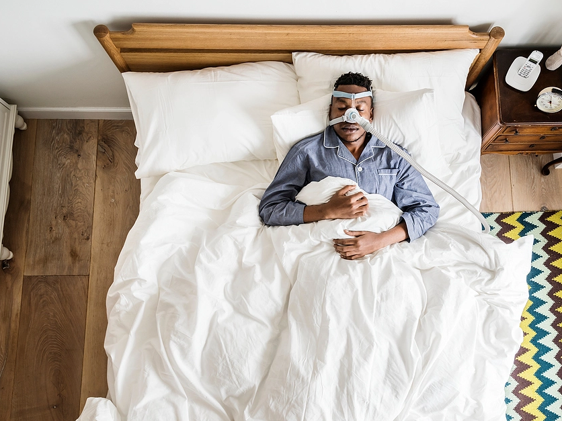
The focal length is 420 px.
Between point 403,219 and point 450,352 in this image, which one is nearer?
point 450,352

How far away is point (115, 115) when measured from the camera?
205 centimetres

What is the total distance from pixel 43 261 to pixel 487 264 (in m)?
1.84

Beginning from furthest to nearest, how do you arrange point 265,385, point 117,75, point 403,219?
point 117,75
point 403,219
point 265,385

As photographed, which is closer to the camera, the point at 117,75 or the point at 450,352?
the point at 450,352

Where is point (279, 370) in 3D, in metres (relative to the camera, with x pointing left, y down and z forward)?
(0.00, 0.47, 1.22)

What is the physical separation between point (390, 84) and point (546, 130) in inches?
25.9

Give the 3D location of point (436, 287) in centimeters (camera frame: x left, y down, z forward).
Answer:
(-49, 24, 133)

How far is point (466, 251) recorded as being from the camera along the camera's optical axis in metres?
1.41

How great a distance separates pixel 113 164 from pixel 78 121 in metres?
0.30

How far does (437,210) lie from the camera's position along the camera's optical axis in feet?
5.11

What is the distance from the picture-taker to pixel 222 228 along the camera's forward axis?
1.49 meters

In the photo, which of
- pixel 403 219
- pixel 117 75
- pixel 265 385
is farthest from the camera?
pixel 117 75

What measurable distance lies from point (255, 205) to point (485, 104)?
109 centimetres

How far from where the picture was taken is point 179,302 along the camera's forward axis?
1359 mm

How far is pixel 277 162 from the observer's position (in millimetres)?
1728

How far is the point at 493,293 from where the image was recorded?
4.55ft

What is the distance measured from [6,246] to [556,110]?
7.89 ft

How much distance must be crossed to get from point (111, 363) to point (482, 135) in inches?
67.5

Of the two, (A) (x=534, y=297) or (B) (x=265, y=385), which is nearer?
(B) (x=265, y=385)

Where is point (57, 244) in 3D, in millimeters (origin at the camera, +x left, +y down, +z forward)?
(1029, 155, 1927)

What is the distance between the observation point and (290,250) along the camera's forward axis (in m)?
1.39

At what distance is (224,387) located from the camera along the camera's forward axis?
126 centimetres
